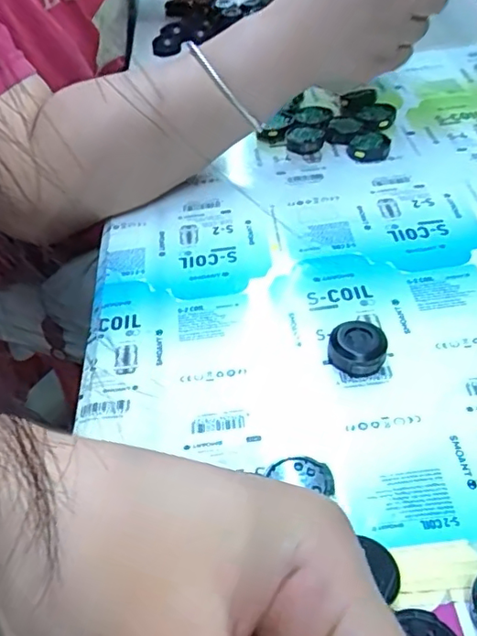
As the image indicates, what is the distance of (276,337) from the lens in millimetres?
322

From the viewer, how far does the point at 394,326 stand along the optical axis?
0.32m

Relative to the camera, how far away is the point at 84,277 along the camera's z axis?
0.66 metres

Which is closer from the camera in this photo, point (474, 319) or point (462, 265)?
point (474, 319)

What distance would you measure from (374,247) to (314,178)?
0.298 ft

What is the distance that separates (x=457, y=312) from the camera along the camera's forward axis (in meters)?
0.32

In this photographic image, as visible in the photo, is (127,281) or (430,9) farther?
(430,9)

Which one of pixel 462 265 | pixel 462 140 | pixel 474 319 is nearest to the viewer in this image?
pixel 474 319

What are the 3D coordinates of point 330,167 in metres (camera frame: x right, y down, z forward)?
(0.070, -0.112, 0.445)

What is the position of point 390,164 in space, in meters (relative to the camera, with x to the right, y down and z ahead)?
(0.114, -0.115, 0.445)

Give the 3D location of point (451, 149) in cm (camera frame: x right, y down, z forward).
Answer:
(16.3, -12.8, 45.3)

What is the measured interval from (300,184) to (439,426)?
229 millimetres

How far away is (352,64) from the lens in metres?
0.45

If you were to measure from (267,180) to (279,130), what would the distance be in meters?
0.06

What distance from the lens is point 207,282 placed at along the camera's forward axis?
0.36 meters

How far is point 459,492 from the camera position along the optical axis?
243 millimetres

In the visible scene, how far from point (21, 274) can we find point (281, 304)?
1.177ft

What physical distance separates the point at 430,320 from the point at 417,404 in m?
0.06

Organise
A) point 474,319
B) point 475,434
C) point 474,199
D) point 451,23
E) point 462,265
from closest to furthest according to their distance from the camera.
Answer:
point 475,434
point 474,319
point 462,265
point 474,199
point 451,23

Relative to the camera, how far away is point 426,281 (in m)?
0.34

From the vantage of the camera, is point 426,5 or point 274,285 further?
point 426,5

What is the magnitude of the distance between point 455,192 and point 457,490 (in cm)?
23.9

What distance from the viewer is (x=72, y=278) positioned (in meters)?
0.67
